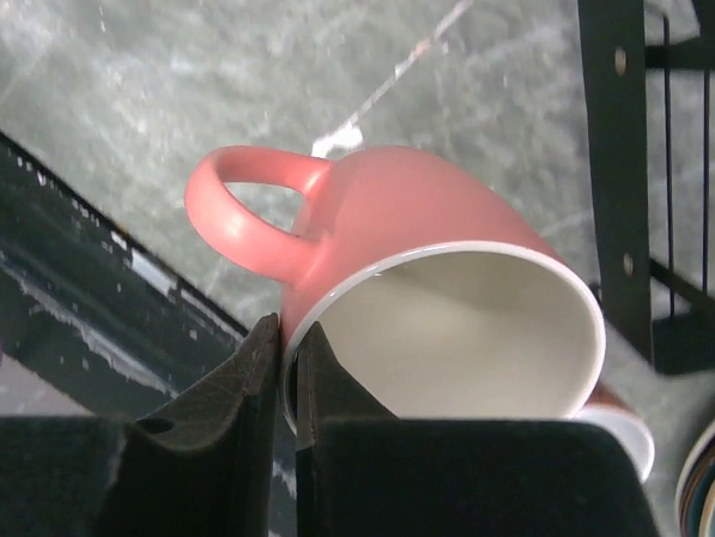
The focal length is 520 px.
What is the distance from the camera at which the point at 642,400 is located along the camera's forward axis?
0.368 metres

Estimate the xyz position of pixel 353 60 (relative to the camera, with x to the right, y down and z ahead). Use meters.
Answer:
(-0.002, -0.106, 0.265)

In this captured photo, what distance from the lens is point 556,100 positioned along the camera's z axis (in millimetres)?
281

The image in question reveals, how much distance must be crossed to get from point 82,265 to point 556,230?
0.282 metres

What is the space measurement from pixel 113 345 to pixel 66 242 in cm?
7.2

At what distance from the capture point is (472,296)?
18.6cm

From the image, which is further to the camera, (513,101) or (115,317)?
(115,317)

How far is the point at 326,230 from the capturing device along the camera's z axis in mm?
136

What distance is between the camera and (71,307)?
308 mm

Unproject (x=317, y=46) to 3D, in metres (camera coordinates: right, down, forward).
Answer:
(-0.020, -0.113, 0.261)

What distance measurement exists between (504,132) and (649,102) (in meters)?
0.076

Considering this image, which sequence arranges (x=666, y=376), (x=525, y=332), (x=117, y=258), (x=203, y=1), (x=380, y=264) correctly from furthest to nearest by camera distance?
(x=117, y=258) > (x=666, y=376) > (x=203, y=1) > (x=525, y=332) > (x=380, y=264)

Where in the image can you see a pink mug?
(416, 253)

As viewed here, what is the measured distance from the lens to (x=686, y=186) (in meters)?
0.306

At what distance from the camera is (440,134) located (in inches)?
11.19

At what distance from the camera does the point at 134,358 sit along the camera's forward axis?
325 mm

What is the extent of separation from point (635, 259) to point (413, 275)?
0.403 ft

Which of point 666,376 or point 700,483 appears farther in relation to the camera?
point 700,483
